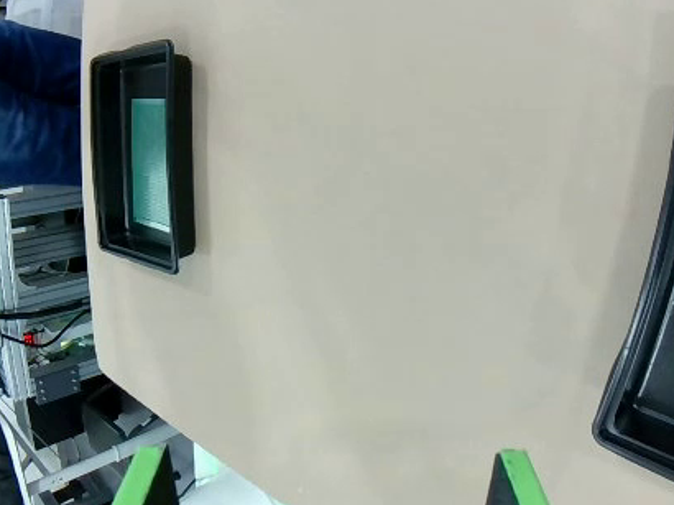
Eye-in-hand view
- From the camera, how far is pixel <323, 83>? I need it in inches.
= 14.6
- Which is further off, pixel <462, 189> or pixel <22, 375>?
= pixel <22, 375>
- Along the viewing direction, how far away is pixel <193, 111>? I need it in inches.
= 18.3
